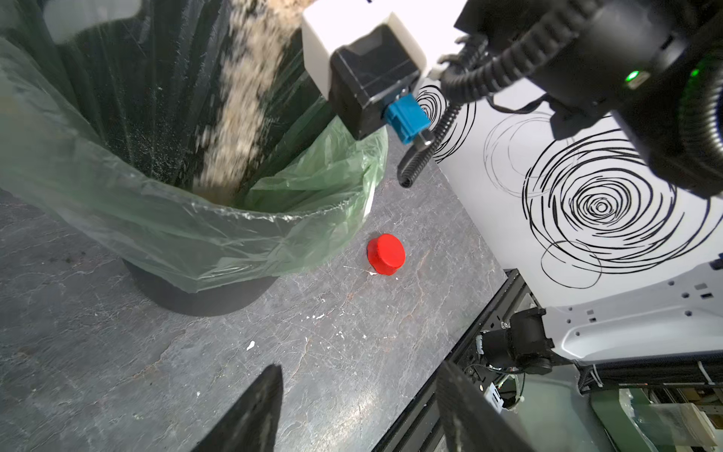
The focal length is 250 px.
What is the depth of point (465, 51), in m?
0.117
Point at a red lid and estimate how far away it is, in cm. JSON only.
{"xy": [385, 248], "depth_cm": 46.0}
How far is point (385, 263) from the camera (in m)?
0.447
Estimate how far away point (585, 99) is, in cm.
14.2
